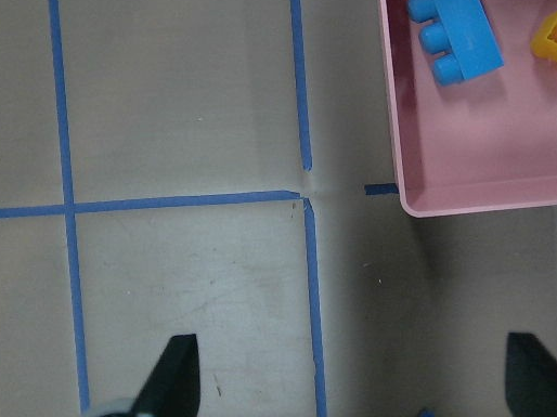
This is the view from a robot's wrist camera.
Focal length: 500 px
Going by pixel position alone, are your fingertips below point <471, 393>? No.
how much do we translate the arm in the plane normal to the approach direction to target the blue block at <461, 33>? Adjust 115 mm to the right and 137 mm up.
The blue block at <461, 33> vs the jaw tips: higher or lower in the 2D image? In the 2D image, the blue block at <461, 33> appears higher than the jaw tips.
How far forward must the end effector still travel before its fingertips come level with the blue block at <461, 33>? Estimated 307 mm.
